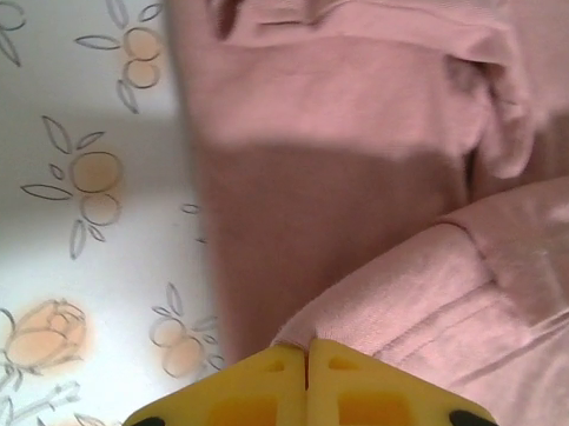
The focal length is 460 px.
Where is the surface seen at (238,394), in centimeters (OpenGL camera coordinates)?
(-0.7, -2.8, -7.2)

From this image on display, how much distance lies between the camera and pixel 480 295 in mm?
139

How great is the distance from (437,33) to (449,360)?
0.108m

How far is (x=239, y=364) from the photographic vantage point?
0.268ft

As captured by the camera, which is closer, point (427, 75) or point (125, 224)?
point (125, 224)

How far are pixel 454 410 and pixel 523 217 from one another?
11.0cm

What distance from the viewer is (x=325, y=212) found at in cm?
15.6

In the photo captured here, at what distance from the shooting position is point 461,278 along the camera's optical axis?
0.444 feet

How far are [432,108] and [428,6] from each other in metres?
0.040

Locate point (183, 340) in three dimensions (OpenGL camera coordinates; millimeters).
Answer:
(-31, -39, -142)

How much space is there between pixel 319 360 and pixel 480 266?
0.263ft

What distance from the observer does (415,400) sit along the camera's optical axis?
0.222ft

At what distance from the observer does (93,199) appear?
12.3cm

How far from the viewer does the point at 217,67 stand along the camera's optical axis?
13.2 centimetres

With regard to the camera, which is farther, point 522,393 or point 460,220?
point 522,393

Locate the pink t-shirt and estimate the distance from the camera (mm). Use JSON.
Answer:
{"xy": [481, 288], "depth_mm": 140}

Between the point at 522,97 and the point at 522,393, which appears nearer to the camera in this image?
the point at 522,97

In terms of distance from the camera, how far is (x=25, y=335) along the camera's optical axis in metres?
0.119
